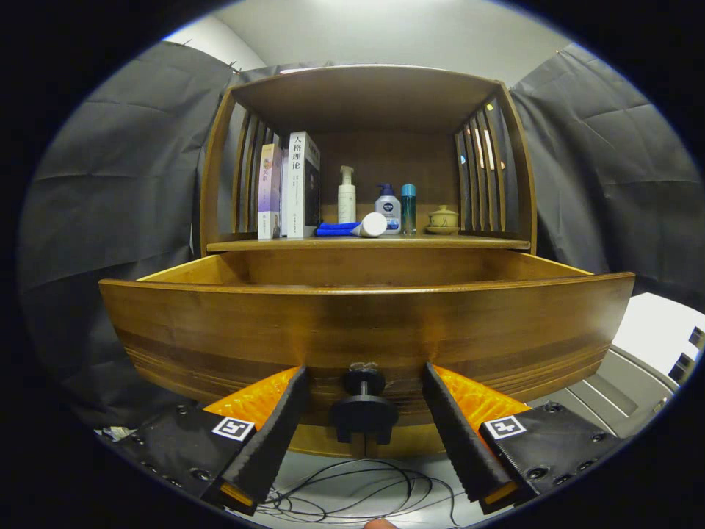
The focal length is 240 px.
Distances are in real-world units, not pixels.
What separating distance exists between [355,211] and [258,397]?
0.529m

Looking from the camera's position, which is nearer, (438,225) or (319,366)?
(319,366)

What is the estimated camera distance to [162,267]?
2.209ft

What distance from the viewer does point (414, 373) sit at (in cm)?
13.9

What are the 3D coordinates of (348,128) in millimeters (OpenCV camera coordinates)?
(-19, -467, 610)

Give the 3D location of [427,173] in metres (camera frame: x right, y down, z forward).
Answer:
(0.214, -0.311, 0.637)

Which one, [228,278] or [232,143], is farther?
[232,143]

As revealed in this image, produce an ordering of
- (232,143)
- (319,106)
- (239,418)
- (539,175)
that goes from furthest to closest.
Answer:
(539,175) > (232,143) > (319,106) > (239,418)

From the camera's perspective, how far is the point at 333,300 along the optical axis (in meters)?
0.133

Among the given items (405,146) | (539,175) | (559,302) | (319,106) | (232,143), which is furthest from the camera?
(539,175)

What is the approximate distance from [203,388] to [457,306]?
220 mm

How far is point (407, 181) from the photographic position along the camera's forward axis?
0.646m

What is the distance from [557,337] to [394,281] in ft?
1.034

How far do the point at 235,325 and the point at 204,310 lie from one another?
2.7 centimetres

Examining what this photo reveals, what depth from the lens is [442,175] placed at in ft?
2.077

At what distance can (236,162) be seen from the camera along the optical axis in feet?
1.398

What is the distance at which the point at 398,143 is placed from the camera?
63.2 centimetres

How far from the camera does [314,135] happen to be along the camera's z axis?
0.646m

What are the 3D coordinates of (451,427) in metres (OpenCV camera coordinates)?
(0.043, 0.084, 0.077)

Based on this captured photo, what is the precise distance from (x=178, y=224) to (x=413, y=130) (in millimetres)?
913

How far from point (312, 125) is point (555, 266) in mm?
690

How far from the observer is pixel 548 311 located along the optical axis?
12.6cm

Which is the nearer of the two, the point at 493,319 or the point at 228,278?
the point at 493,319
